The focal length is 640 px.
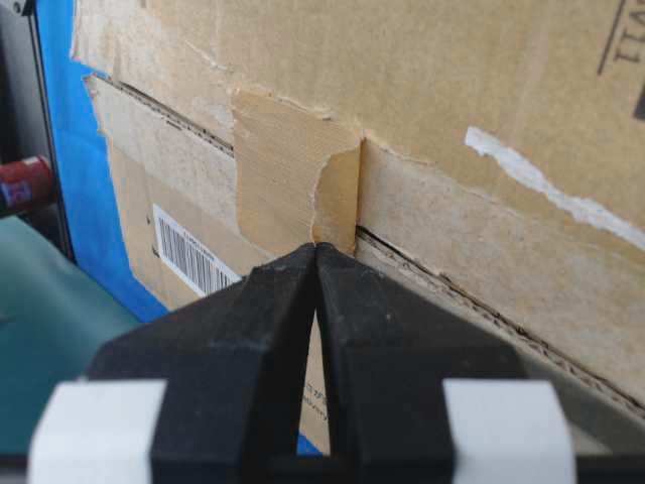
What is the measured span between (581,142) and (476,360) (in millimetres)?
50

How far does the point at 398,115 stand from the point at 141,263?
16.3 centimetres

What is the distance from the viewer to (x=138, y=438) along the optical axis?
0.061m

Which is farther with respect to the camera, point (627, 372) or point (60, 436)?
point (627, 372)

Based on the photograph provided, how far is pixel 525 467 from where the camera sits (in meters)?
0.061

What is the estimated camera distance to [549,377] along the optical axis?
11.9 centimetres

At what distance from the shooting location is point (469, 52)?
0.113 metres

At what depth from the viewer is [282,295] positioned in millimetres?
100

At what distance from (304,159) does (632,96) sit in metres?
0.076

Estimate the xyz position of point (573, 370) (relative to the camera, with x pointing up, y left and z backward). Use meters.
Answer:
(-0.024, -0.048, -0.116)

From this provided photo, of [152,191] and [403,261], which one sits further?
[152,191]

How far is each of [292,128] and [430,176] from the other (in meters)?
0.040

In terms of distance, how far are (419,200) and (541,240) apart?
0.089 ft

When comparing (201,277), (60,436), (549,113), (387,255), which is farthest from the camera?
(201,277)

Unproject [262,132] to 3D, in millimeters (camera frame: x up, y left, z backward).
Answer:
(27, 12, -162)

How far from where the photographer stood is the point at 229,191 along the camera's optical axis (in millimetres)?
186

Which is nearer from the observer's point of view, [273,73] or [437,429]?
[437,429]

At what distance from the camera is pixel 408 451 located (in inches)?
2.38

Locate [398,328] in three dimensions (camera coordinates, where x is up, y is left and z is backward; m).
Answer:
(-0.012, -0.011, -0.083)

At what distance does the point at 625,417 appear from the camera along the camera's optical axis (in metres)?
0.111

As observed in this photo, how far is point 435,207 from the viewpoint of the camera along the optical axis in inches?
5.07

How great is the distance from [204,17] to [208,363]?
0.405 ft

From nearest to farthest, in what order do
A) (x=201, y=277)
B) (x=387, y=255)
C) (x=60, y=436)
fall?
(x=60, y=436)
(x=387, y=255)
(x=201, y=277)
